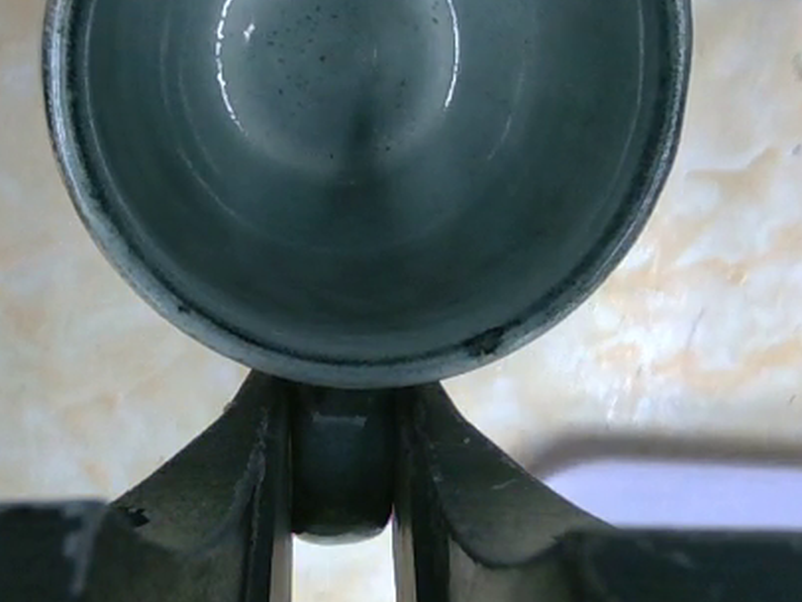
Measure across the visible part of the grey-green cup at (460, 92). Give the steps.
Physical size: about 8.0 cm
Endpoints: (46, 92), (684, 92)
Size in the image = 684 - 46 = 638 px
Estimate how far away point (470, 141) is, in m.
0.120
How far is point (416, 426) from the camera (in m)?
0.104
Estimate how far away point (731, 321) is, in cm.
23.3
